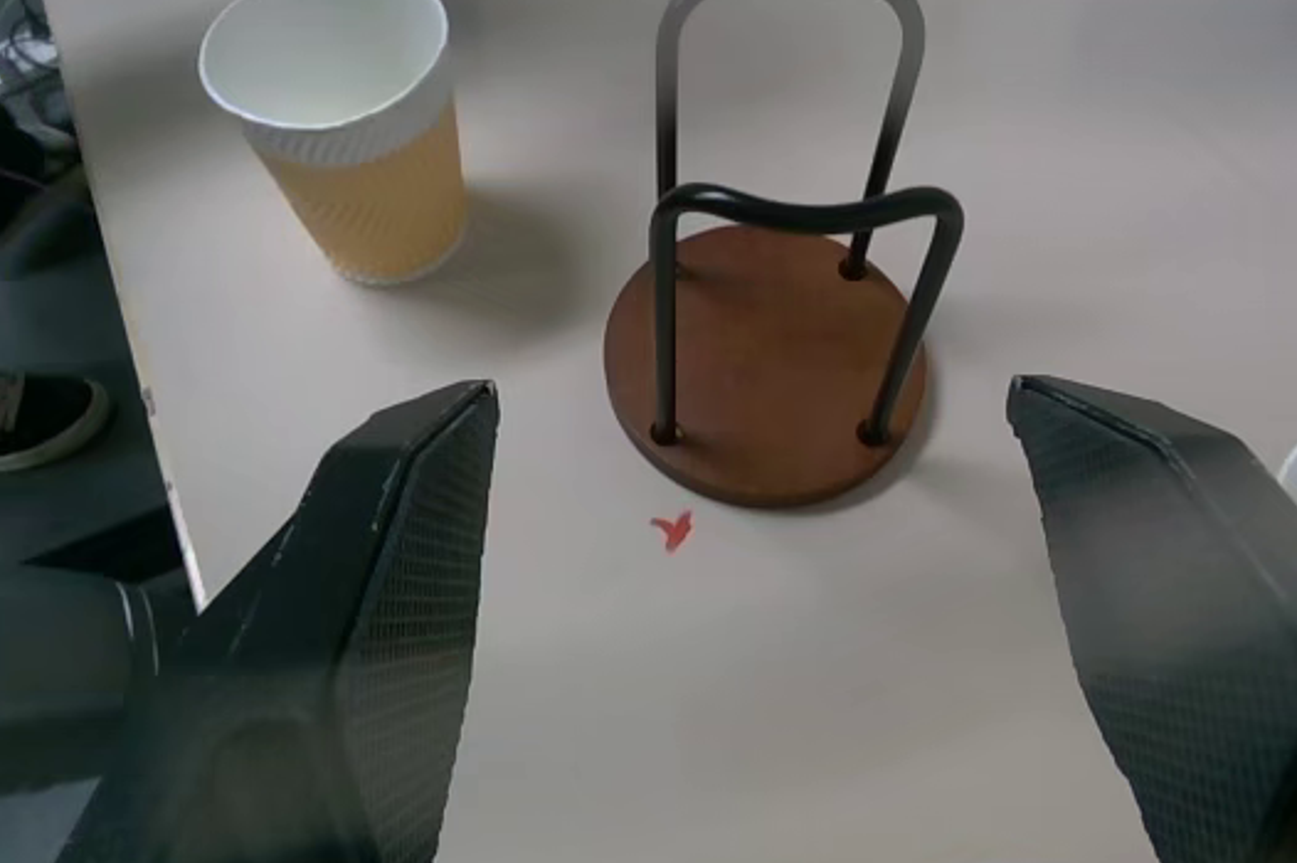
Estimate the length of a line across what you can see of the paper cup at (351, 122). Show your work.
Actual size ≈ 6.4 cm
Edges: (275, 177), (447, 53)
Size in pixels = sqrt((447 - 275)^2 + (177 - 53)^2) = 212 px
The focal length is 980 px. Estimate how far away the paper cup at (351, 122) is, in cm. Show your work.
Depth = focal length * actual size / size in pixels = 980 * 6.4 / 212 = 29.6 cm
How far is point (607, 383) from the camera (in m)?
0.314
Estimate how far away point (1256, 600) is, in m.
0.064
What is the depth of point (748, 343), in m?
0.322
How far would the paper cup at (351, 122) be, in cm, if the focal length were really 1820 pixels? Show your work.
Depth = focal length * actual size / size in pixels = 1820 * 6.4 / 212 = 54.9 cm
